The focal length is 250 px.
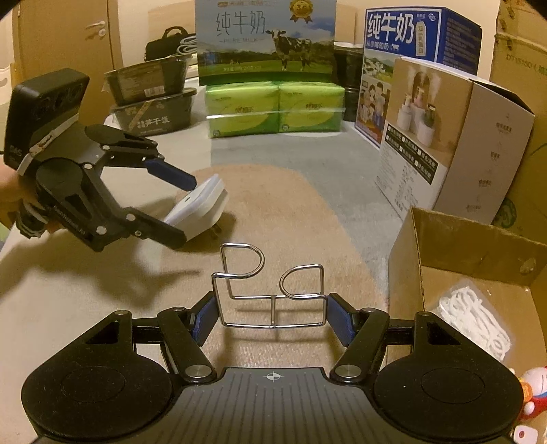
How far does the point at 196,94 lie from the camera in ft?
1.576

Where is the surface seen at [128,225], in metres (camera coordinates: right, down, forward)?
(-0.100, -0.008, 0.159)

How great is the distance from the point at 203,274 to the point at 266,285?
0.184 ft

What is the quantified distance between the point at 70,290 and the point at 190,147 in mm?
315

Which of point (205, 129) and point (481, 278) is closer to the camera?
point (481, 278)

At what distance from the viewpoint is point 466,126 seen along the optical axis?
15.5cm

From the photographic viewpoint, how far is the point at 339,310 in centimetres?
10.9

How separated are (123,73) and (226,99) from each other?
23.7cm

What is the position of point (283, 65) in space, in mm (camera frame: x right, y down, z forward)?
(22, -332, 415)

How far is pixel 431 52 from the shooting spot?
8.81 inches

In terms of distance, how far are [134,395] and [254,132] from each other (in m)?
0.463

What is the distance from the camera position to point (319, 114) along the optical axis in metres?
0.439

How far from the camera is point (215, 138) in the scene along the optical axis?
17.36 inches

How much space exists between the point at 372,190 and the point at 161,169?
10.12 inches

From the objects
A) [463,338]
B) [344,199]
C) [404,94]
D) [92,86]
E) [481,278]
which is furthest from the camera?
[92,86]

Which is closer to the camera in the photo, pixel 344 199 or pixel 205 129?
pixel 344 199

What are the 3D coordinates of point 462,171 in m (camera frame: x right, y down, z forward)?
(0.179, -0.061, 0.186)

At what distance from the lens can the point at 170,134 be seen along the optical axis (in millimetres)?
475

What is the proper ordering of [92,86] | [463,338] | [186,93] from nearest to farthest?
[463,338]
[186,93]
[92,86]

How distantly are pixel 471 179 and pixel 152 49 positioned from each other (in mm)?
1566

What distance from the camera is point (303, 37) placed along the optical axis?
37.7cm

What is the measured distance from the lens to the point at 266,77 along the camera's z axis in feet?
1.406

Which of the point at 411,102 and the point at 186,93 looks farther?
the point at 186,93
